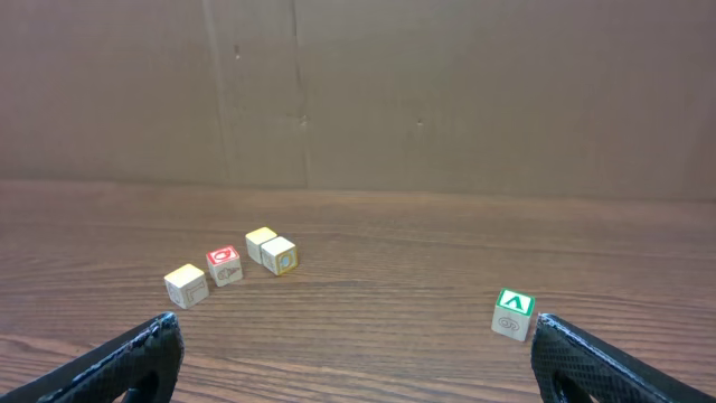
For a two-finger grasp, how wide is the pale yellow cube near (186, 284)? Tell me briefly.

The pale yellow cube near (186, 284) has a width of 4.1cm.

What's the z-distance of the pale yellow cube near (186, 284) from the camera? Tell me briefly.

The estimated depth of the pale yellow cube near (186, 284) from the camera is 36.9cm.

